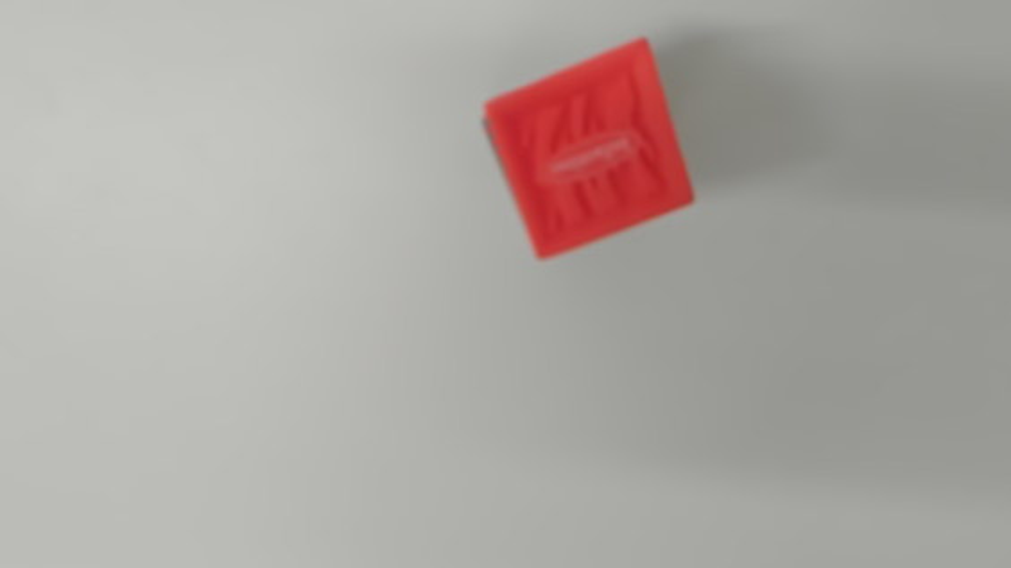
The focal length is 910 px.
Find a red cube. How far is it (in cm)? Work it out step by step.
Location: (585, 138)
Endpoints: (510, 181), (668, 120)
Size in pixels = √((668 - 510)² + (181 - 120)²) = 169 px
Real size ≈ 5.4 cm
Distance from the camera = focal length · real size / size in pixels = 910 · 5.4 / 169 = 29.1 cm
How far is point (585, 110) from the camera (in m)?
0.29
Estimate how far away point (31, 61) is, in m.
0.39
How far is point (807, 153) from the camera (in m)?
0.39
